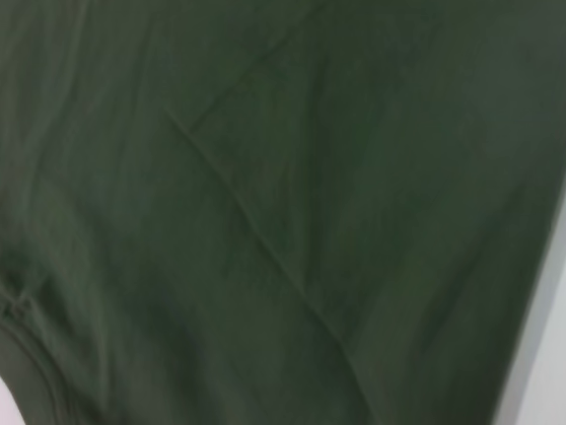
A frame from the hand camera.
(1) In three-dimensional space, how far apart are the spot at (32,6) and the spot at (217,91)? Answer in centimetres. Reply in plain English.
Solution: The direct distance between the spot at (32,6) and the spot at (217,91) works out to 14.2 centimetres.
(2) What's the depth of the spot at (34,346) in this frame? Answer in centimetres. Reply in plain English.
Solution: The distance between the lens and the spot at (34,346) is 30.6 centimetres.
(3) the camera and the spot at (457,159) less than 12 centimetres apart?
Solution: No.
